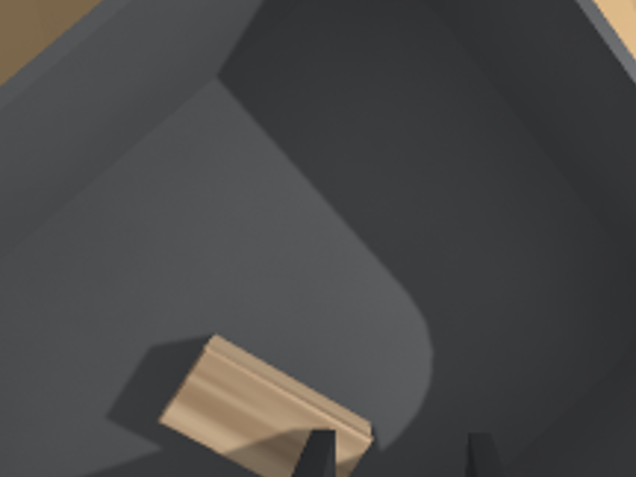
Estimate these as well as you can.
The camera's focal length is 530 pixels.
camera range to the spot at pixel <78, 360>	15.0 cm
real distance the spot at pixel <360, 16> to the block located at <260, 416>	10.7 cm
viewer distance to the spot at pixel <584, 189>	13.6 cm
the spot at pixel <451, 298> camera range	14.6 cm
